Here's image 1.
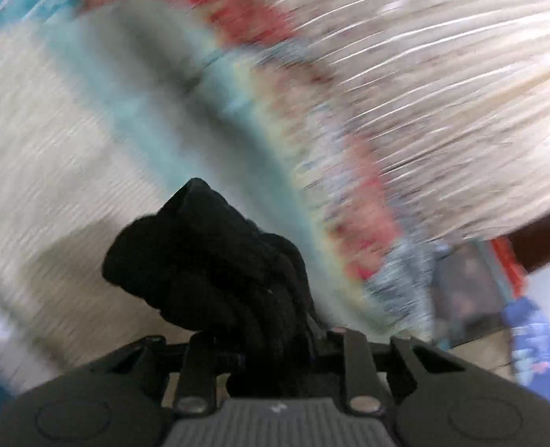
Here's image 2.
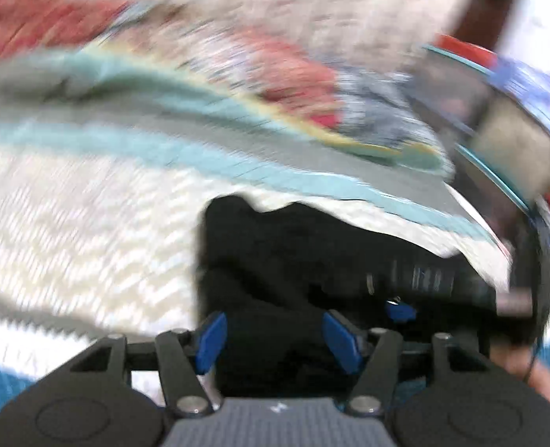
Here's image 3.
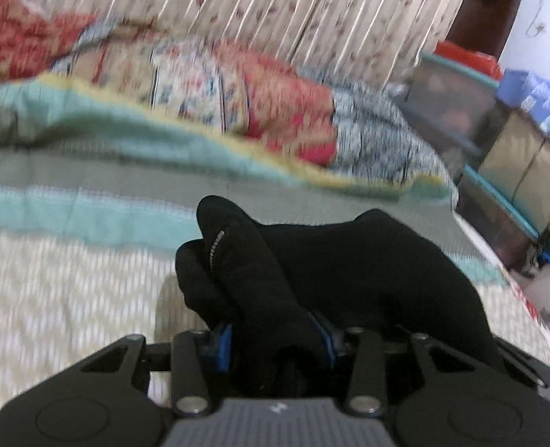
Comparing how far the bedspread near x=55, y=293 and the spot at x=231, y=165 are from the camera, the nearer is the bedspread near x=55, y=293.
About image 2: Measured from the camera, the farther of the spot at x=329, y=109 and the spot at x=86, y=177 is the spot at x=329, y=109.
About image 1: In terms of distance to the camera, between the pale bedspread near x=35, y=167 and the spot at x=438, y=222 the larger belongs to the spot at x=438, y=222.
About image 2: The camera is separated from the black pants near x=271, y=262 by 26.3 cm.
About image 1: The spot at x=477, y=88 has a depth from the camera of 98.5 cm.
